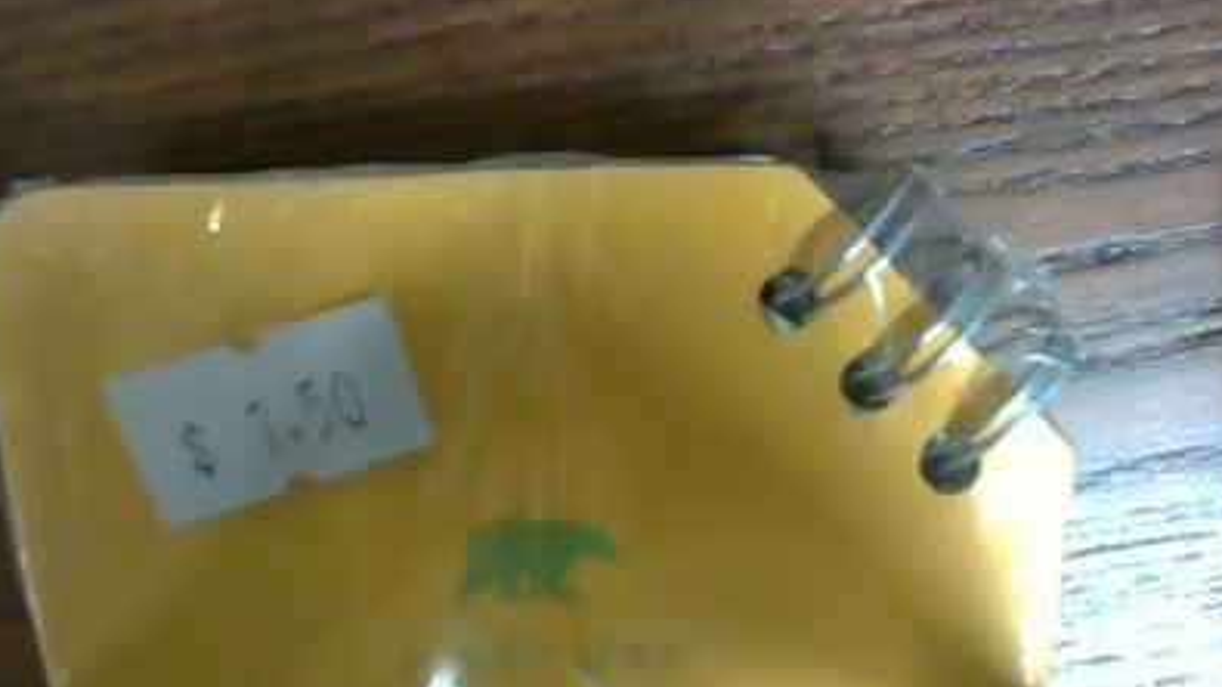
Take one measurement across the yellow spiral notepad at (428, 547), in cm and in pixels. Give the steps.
Physical span ≈ 7.6 cm
Opposite edges: (13, 547), (1059, 547)
Span in pixels = 1059 − 13 = 1046 px
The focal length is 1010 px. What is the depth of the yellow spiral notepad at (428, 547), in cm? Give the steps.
Distance from the camera = focal length × physical span ÷ span in pixels = 1010 × 7.6 ÷ 1046 = 7.3 cm
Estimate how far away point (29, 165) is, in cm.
8.5
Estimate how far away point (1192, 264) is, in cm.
8.7
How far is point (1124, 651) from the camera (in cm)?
9.6
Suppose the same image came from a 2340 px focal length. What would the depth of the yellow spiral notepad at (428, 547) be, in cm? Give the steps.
Distance from the camera = focal length × physical span ÷ span in pixels = 2340 × 7.6 ÷ 1046 = 17.0 cm
